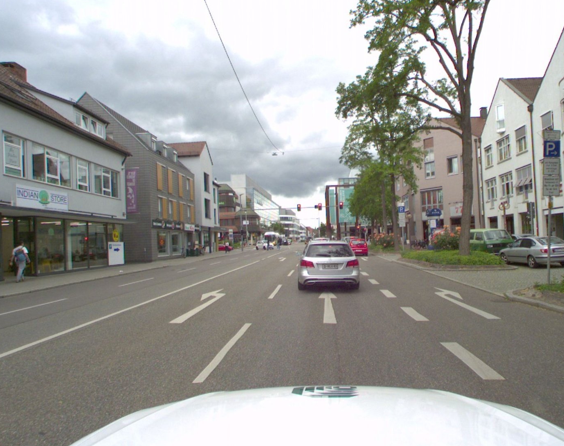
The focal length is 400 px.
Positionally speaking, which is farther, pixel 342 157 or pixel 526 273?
pixel 342 157

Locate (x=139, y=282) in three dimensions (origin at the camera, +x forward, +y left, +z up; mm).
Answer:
(16171, 5557, -2358)

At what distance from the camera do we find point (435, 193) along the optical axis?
1932 inches

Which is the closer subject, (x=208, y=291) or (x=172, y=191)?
(x=208, y=291)

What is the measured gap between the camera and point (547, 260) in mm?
16182

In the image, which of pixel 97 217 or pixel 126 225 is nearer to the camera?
pixel 97 217

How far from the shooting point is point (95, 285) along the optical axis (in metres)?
16.5

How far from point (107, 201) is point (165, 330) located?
894 inches

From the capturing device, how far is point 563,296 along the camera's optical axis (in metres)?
7.85

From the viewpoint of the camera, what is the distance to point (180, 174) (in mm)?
40541

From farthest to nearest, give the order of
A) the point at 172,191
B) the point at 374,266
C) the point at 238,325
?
1. the point at 172,191
2. the point at 374,266
3. the point at 238,325

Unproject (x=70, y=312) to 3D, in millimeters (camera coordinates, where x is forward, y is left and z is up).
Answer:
(9398, 4725, -2005)

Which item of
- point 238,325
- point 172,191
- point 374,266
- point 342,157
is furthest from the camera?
point 342,157

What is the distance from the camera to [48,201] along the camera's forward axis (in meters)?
19.9

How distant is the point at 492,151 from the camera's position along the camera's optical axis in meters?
38.5

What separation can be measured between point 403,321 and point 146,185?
29855 mm

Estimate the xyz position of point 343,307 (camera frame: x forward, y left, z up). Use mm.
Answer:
(8554, -1365, -1840)

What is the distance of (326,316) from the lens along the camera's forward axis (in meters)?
7.64

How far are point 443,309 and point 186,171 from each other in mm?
37726

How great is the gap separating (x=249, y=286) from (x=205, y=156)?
129ft

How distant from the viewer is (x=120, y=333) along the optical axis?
22.3 feet

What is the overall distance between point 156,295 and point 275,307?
415 cm

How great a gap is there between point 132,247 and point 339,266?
2622cm
